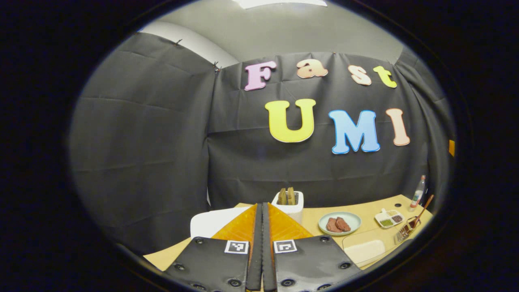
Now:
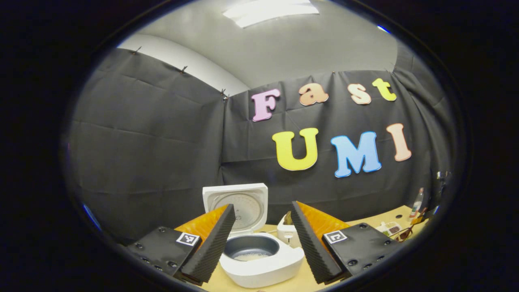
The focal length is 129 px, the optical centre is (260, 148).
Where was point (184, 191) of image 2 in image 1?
[166, 164]
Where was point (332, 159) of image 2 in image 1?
[329, 133]
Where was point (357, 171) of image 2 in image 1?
[355, 149]
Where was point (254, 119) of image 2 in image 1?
[247, 88]
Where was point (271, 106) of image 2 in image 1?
[266, 76]
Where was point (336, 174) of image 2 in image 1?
[334, 150]
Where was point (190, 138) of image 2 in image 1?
[176, 106]
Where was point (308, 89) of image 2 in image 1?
[306, 64]
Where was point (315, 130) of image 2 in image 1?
[312, 102]
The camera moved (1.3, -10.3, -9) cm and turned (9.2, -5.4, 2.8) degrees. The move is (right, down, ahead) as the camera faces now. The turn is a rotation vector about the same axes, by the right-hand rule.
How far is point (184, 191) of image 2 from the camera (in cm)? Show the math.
Match in image 1: (166, 164)
Lens distortion: too large to triangulate
Depth by eye ≈ 84.1 cm
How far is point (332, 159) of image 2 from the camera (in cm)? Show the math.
Match in image 1: (329, 133)
Lens distortion: too large to triangulate
Depth by eye ≈ 82.2 cm
